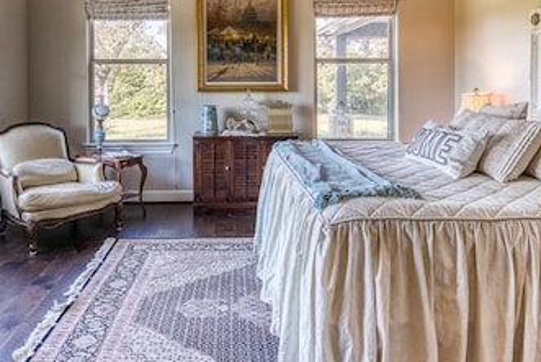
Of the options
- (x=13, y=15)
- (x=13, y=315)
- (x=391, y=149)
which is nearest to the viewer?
(x=13, y=315)

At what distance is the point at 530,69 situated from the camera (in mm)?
4154

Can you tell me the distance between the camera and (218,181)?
517 centimetres

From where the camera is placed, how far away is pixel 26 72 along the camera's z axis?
525cm

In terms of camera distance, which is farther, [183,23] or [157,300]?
[183,23]

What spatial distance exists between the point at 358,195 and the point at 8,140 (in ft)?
12.2

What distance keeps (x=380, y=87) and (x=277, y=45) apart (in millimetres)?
1296

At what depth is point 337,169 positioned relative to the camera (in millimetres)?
2518

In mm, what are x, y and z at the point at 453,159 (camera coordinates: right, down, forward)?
(976, -121, 2677)

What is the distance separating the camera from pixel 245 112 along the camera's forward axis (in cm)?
553

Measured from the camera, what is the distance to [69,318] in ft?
8.98

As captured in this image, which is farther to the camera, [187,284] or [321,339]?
[187,284]

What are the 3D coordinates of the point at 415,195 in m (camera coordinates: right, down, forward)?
(0.59, 0.05, 2.04)

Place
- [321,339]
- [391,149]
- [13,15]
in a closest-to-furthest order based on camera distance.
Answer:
[321,339] < [391,149] < [13,15]

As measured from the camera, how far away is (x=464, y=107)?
180 inches

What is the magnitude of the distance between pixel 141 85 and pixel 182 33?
75 cm

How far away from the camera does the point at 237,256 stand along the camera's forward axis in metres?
3.79

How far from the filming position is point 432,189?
2292 millimetres

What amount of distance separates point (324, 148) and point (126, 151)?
285 cm

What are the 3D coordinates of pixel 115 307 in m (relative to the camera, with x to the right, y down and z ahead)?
(-0.92, 0.73, 2.89)

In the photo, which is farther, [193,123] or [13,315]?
[193,123]

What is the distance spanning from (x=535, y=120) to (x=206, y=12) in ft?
11.8

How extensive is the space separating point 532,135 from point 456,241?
1151mm
